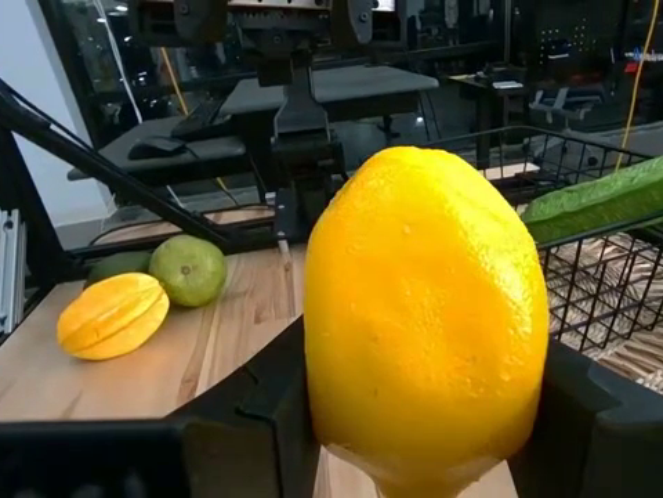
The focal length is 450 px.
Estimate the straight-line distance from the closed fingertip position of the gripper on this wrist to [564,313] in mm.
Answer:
327

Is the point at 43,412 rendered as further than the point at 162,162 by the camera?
No

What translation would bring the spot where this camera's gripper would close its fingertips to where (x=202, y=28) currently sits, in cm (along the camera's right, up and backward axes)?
(-10.1, 15.9, -18.4)

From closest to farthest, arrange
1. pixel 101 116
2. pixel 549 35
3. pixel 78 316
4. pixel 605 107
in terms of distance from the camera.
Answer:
pixel 78 316 < pixel 549 35 < pixel 605 107 < pixel 101 116

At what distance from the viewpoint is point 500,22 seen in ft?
10.534

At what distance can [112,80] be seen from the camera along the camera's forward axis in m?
3.466

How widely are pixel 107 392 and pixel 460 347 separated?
0.410 m

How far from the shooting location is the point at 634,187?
0.311 m

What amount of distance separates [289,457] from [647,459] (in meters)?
0.047

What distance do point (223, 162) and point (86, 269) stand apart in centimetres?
38.9

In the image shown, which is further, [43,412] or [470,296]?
[43,412]

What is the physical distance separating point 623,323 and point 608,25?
2173mm

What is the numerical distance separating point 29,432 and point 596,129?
3.827 m

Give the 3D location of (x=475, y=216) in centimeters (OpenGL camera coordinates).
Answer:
(2.5, 0.6, -7.5)

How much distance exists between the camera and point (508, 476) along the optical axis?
0.882ft

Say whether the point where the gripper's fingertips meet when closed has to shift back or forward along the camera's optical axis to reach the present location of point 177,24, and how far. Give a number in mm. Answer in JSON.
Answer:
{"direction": "forward", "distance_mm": 180}

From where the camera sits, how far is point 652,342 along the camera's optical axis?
1.120ft

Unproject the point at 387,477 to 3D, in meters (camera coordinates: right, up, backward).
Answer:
(0.010, -0.040, -0.076)

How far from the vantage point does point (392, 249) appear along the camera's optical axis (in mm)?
74

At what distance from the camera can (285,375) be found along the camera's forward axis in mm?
71

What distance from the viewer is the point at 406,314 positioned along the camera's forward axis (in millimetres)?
71

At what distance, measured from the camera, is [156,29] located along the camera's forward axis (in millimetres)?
306

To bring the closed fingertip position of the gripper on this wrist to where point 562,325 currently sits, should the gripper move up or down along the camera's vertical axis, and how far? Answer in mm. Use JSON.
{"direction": "down", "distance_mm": 47}

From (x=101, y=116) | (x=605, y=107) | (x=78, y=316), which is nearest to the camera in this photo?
(x=78, y=316)

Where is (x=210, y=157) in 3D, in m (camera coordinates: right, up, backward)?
(-0.243, 0.186, -0.928)

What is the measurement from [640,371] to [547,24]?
2.095 meters
